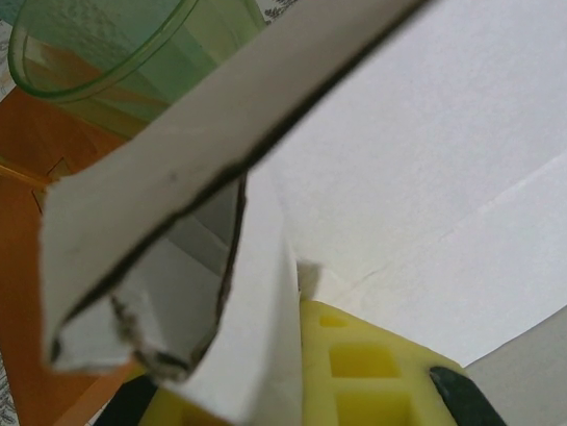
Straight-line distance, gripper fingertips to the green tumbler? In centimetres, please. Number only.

14.9

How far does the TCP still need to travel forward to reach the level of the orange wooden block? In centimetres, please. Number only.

16.4

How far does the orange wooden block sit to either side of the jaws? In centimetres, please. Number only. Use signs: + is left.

16.2

